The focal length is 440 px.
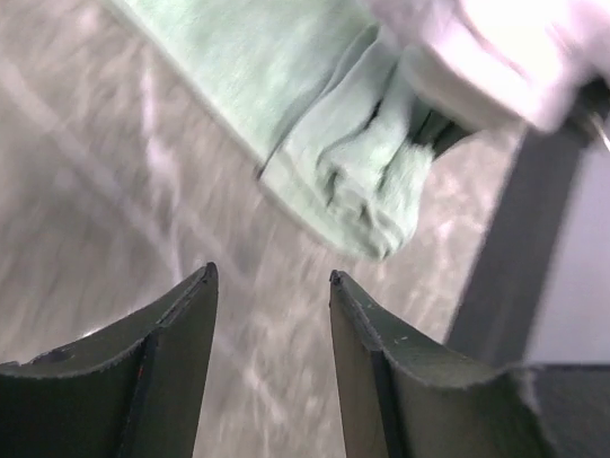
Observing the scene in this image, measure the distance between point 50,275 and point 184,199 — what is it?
2.77 inches

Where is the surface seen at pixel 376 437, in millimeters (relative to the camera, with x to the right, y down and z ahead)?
(12, 35, 74)

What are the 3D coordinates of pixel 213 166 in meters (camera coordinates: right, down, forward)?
(-0.048, -0.033, 0.232)

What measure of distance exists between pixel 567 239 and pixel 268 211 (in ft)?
1.210

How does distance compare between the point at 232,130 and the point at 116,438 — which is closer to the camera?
the point at 116,438

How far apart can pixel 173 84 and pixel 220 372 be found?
6.00 inches

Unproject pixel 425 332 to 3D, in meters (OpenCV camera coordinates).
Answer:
(0.092, 0.079, 0.340)

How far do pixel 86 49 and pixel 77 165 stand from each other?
5.2 centimetres

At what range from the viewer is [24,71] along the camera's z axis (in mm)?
179

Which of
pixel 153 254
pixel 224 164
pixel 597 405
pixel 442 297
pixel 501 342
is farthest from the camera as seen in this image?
pixel 501 342

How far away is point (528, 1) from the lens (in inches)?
4.78

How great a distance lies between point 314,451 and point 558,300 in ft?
1.054

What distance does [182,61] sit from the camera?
0.721 ft

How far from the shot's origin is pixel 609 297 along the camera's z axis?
542 millimetres

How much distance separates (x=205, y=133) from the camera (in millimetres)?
229

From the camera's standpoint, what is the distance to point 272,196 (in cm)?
25.4

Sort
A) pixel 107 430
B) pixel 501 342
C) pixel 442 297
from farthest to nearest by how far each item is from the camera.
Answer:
pixel 501 342, pixel 442 297, pixel 107 430

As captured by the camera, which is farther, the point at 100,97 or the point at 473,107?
the point at 100,97

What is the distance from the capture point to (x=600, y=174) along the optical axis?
1.703ft

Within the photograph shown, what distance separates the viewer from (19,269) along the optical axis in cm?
17.9

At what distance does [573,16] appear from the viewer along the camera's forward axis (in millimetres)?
123

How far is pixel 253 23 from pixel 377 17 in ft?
0.334

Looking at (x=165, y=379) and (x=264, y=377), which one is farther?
(x=264, y=377)
